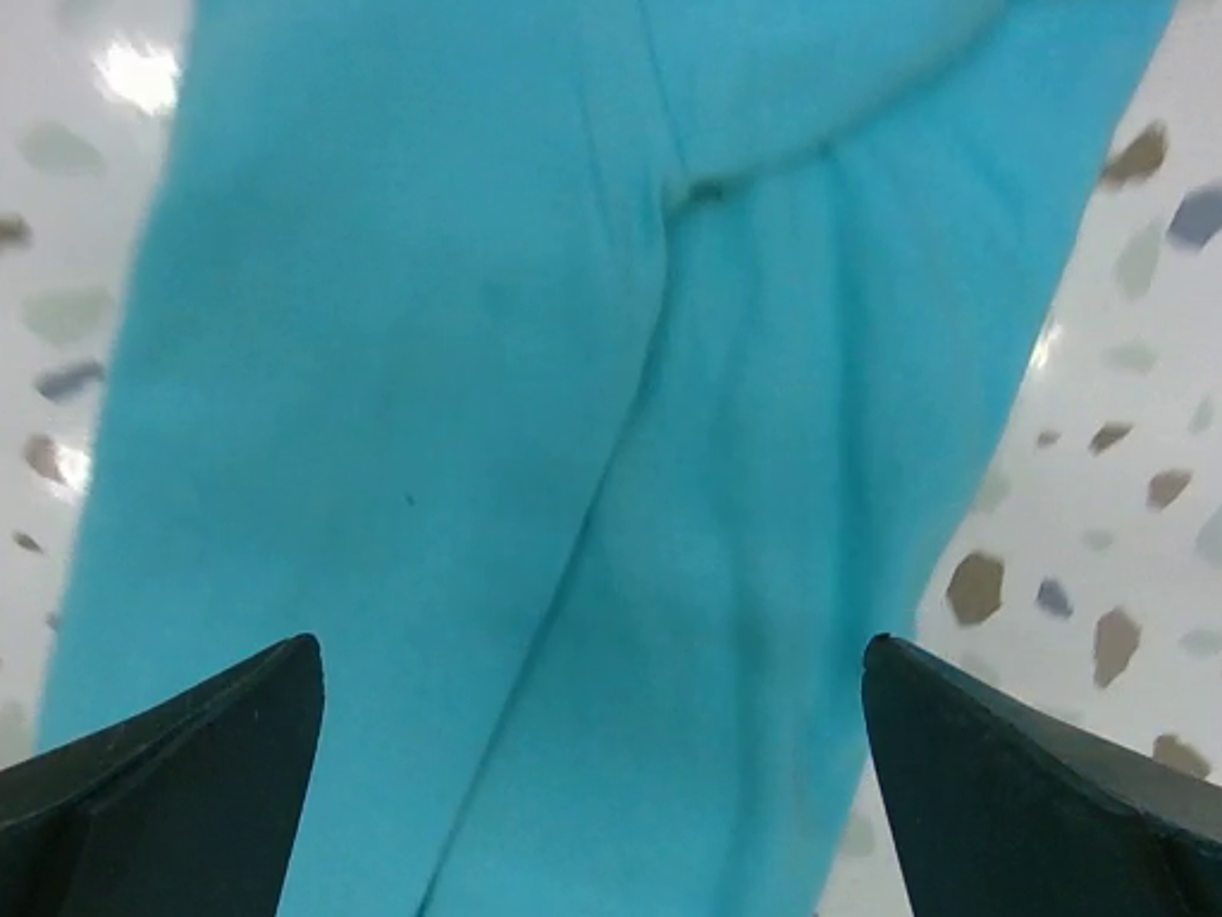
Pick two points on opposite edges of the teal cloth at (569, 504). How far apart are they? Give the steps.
True size ≈ 19.9 cm
Endpoints: (108, 396), (919, 586)
Size in the image = √((919 - 108)² + (586 - 396)²) = 833 px
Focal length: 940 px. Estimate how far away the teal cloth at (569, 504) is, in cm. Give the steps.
Distance from the camera = focal length × true size / size in the image = 940 × 19.9 / 833 = 22.5 cm
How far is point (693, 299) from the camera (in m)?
0.210
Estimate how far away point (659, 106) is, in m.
0.187
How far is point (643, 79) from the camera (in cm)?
18.7
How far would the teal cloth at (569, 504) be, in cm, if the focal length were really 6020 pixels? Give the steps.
Distance from the camera = focal length × true size / size in the image = 6020 × 19.9 / 833 = 143.8 cm
